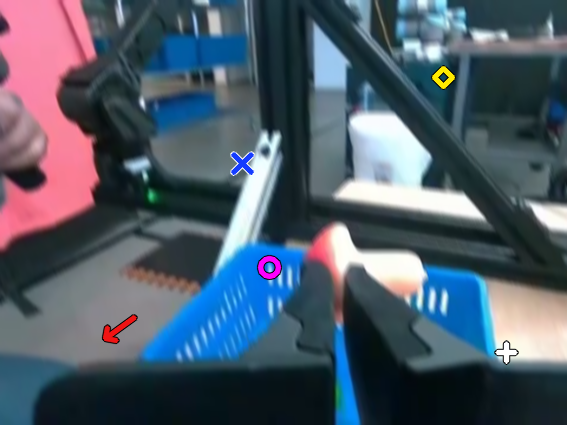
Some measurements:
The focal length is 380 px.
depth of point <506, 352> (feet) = 0.8
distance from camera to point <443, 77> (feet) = 6.8
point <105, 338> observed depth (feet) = 5.1
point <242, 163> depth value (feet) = 10.0
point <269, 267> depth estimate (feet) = 0.9
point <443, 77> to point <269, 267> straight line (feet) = 7.1
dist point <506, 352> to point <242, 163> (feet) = 9.5
